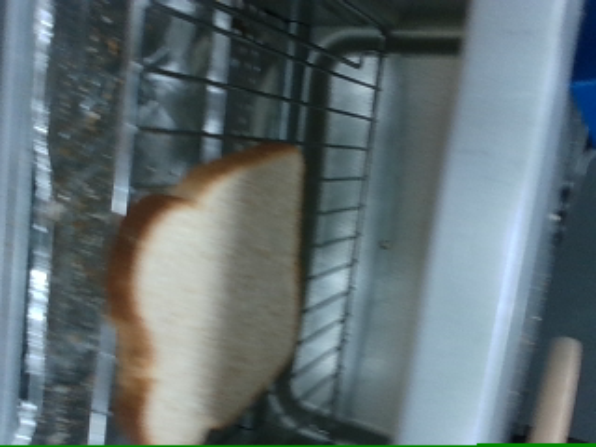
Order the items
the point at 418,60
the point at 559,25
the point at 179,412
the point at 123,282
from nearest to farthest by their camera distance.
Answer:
1. the point at 559,25
2. the point at 123,282
3. the point at 179,412
4. the point at 418,60

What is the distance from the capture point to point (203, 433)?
0.209 metres

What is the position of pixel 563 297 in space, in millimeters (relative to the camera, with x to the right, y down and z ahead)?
(199, 59, 445)

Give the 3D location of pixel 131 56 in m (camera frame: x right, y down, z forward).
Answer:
(-0.051, -0.048, 0.167)

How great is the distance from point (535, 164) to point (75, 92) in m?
0.171

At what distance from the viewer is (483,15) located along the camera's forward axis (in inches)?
5.50

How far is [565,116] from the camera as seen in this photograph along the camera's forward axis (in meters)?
0.163

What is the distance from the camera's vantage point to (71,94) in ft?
0.724

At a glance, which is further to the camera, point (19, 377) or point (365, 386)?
point (365, 386)

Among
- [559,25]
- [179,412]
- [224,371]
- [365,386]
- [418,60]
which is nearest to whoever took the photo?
[559,25]

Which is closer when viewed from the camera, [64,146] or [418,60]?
[64,146]

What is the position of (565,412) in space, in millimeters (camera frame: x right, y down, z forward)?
(99, 73, 219)

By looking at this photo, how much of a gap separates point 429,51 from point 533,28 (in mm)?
222

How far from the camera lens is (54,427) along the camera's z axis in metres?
0.248

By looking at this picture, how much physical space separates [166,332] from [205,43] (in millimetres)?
165

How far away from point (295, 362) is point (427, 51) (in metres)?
0.230

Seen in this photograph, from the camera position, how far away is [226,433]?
388mm

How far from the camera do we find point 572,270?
0.441 metres

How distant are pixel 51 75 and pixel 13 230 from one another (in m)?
0.055

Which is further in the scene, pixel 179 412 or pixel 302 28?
pixel 302 28

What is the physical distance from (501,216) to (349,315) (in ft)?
0.847

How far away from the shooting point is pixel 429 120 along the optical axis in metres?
0.359

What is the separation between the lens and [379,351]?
1.285ft
